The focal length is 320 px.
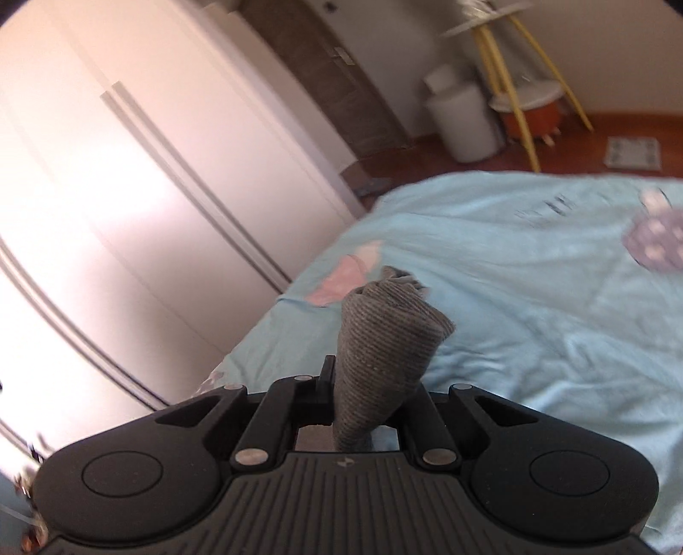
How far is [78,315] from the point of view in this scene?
1.005 metres

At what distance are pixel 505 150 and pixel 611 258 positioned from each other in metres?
1.506

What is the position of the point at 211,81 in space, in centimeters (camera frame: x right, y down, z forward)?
(-55.6, -86.2, 100.1)

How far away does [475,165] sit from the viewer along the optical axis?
4.906ft

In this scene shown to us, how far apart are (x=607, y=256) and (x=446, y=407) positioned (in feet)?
0.769

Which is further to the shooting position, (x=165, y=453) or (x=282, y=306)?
(x=282, y=306)

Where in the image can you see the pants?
(384, 337)

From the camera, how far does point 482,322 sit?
24.9cm

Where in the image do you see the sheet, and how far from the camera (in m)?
(533, 324), 0.214 m

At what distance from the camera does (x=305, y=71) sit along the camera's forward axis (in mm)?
2380

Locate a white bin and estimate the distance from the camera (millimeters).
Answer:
(462, 124), 1355 millimeters

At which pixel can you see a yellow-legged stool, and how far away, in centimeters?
(523, 132), 104.7 centimeters

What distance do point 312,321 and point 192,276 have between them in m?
0.964

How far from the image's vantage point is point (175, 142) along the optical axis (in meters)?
1.028

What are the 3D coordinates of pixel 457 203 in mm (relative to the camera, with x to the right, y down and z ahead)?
(145, -119, 395)

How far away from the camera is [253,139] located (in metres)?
1.165

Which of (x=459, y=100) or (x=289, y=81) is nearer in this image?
(x=459, y=100)

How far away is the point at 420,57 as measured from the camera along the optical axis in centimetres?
155.9

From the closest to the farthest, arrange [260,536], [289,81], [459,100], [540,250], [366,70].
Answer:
[260,536] < [540,250] < [459,100] < [366,70] < [289,81]

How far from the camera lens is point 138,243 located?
1077mm

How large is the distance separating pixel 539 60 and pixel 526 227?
140.7 centimetres
